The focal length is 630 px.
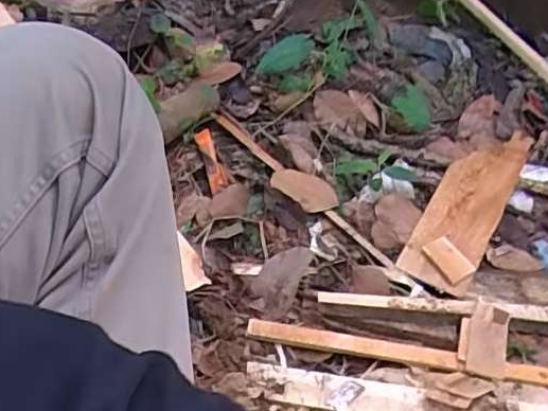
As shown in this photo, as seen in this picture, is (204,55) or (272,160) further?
(204,55)

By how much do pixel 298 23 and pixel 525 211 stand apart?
53.7cm

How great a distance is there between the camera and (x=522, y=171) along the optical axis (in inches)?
40.86

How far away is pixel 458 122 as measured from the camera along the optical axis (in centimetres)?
108.0

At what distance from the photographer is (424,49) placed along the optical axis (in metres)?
1.136

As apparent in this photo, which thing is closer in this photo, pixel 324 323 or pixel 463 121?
pixel 324 323

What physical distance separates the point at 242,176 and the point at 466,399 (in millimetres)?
453

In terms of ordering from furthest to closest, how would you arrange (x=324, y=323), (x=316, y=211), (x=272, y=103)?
(x=272, y=103) → (x=316, y=211) → (x=324, y=323)

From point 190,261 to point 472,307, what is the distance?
0.378 metres

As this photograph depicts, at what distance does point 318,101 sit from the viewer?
1.082 m

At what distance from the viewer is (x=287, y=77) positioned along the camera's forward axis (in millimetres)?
1092

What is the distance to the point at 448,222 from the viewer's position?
0.959 metres

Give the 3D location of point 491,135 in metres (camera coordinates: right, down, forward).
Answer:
(0.366, -0.119, 1.074)

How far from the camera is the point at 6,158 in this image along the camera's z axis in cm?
32.2

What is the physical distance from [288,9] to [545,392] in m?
0.811

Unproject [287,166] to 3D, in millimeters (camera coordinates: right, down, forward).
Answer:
(22, -61, 1000)

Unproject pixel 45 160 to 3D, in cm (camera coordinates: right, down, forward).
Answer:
(-11.9, -2.3, 32.7)

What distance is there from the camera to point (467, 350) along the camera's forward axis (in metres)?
0.804

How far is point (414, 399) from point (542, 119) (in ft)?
1.985

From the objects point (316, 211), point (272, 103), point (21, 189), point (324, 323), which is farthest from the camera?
point (272, 103)

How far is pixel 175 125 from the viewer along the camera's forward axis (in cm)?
101.3

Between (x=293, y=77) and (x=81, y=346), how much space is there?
92.1cm

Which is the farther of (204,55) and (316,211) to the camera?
(204,55)
